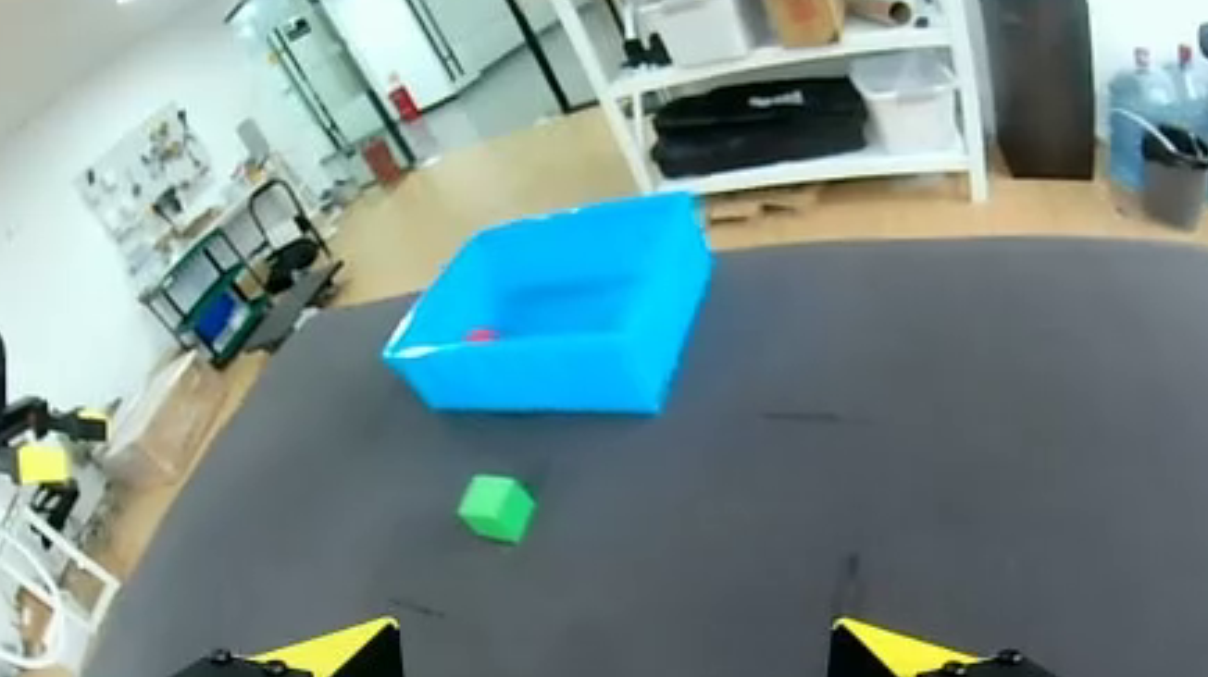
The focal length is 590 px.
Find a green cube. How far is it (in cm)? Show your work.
Pixel: (495, 509)
Opposite edges: (464, 497), (527, 518)
Span in pixels = sqrt((527 - 464)^2 + (518 - 497)^2) = 66 px
True span: about 4.2 cm
Depth = focal length * true span / span in pixels = 590 * 4.2 / 66 = 37.5 cm
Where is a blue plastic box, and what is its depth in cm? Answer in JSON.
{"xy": [565, 309], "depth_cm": 51.1}
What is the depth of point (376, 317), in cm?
67.4
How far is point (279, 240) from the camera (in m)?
3.381
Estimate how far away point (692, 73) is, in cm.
149.4
